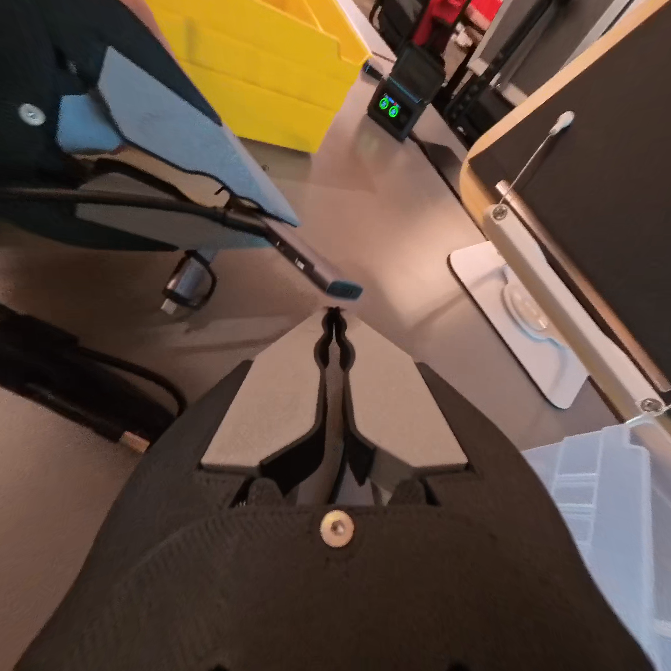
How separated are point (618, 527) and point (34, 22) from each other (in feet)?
0.990

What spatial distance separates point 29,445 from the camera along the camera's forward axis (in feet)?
0.415

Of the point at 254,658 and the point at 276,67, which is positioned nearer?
the point at 254,658

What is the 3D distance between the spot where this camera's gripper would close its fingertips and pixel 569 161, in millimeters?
254

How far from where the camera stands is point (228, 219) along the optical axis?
14.4cm

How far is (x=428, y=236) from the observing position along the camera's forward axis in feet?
1.187

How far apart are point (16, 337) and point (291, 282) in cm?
15.8

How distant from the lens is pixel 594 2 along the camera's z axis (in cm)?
48.5

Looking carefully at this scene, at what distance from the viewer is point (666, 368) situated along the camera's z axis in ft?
0.719

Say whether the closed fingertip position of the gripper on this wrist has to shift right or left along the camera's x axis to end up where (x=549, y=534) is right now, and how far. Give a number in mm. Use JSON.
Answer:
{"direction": "right", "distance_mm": 41}

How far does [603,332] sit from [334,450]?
24.5cm

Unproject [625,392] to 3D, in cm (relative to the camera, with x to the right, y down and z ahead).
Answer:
(22.6, 4.5, 22.0)

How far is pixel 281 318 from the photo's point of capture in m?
0.213

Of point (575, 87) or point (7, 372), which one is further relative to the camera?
point (575, 87)

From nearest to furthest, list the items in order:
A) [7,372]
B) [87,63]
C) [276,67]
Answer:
[87,63] → [7,372] → [276,67]

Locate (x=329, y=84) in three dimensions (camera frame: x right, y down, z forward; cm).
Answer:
(-0.6, -22.8, 25.6)

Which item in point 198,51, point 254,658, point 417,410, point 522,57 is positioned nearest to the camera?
point 254,658

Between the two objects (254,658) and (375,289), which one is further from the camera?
(375,289)

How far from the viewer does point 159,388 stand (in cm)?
15.8

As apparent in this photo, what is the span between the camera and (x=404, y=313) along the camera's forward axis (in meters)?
0.277

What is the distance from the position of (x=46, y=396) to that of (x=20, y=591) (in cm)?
7.5

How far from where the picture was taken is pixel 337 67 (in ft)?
0.802

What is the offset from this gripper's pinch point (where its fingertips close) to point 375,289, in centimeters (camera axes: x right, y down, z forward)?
(4.0, -3.0, 12.1)

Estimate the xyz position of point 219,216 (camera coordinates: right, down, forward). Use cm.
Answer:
(-5.9, -6.0, 14.2)

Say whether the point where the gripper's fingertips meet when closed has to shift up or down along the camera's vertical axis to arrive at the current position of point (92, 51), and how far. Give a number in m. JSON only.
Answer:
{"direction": "up", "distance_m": 0.083}

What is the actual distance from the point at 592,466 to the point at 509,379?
0.136m

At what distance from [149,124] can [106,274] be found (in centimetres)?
10.0
